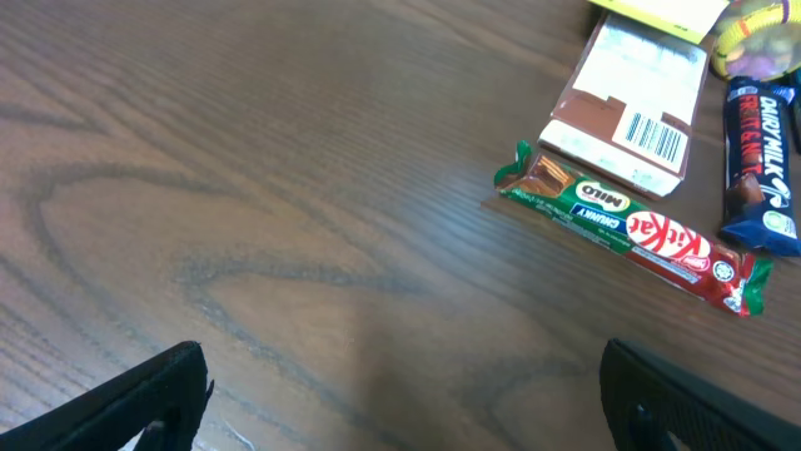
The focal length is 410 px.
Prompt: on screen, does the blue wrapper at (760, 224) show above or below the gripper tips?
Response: above

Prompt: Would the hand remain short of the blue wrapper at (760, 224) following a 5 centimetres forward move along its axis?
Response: yes

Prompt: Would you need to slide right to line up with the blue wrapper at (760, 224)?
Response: yes

